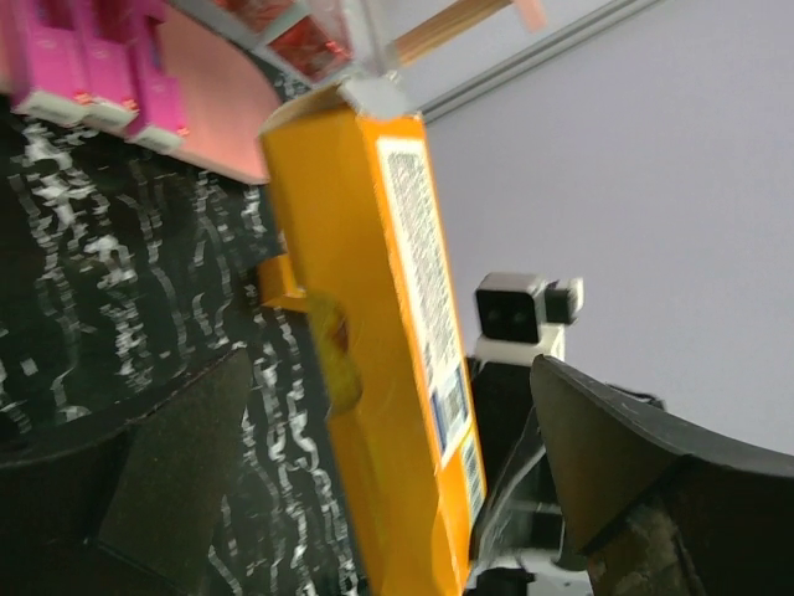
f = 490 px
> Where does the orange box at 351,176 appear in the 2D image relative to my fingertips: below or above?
above
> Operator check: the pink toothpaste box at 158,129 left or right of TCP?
left
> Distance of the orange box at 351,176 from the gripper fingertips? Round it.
about 0.06 metres
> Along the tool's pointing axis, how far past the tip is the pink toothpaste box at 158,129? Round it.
about 0.29 metres
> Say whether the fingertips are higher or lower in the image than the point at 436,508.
higher
